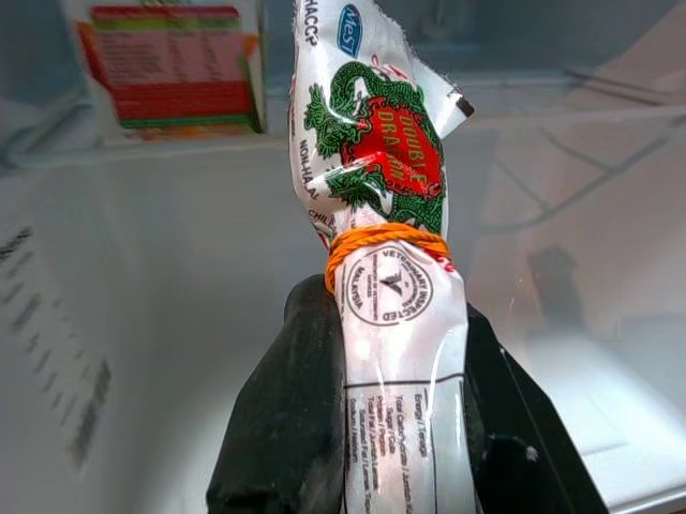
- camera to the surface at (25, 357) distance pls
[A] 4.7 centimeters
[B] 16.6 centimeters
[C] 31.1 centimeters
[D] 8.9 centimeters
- B
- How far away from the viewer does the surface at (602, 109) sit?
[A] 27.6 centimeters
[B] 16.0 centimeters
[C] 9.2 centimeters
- A
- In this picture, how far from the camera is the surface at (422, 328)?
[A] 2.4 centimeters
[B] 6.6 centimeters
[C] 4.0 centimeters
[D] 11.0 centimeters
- B
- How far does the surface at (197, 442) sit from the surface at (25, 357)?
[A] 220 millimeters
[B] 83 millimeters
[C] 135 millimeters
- C
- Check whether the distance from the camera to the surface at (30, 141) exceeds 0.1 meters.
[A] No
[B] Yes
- B
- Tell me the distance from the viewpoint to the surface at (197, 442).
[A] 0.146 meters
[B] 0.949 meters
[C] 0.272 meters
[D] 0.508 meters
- C
